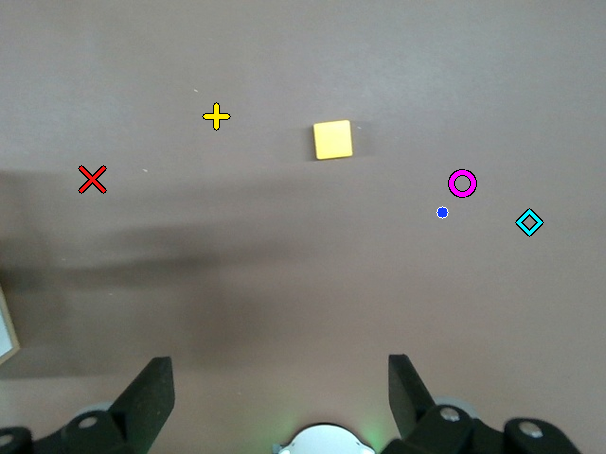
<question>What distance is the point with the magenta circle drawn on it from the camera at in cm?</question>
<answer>57.0 cm.</answer>
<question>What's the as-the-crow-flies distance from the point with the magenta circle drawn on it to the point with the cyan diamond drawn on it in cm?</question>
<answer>Best guess: 12.7 cm.</answer>
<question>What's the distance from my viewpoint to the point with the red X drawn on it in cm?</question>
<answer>About 60.2 cm from the camera.</answer>
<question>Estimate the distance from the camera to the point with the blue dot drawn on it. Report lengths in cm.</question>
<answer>58.3 cm from the camera.</answer>
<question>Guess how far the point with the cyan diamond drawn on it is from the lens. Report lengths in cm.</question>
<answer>I'd say 57.9 cm.</answer>
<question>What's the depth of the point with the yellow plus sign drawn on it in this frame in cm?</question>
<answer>56.6 cm or so.</answer>
